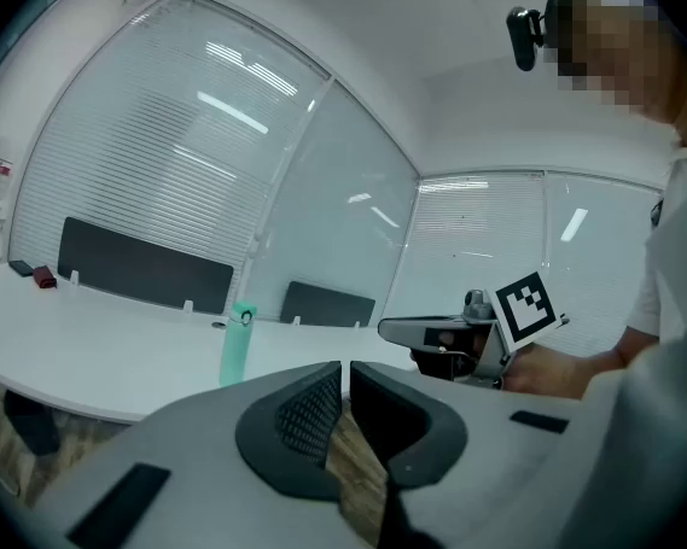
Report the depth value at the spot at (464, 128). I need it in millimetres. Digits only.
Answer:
1405
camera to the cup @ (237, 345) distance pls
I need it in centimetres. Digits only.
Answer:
37.5
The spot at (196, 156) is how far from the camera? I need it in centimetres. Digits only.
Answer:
57.7
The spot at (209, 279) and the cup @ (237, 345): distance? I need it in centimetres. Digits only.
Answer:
48.4
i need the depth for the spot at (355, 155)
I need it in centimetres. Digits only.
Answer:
114.0
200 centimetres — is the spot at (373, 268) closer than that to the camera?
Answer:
yes
